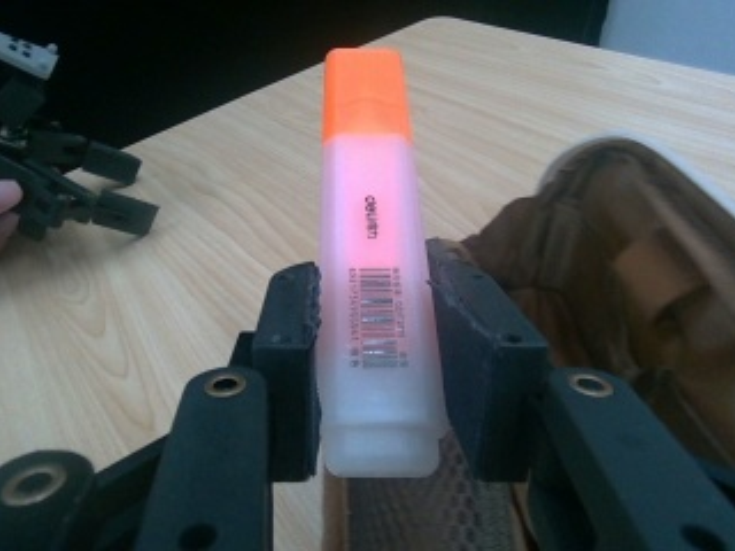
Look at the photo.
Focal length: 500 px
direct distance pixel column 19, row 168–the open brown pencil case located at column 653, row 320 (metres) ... 0.33
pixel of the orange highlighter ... column 373, row 230
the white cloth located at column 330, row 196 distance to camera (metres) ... No white cloth in view.
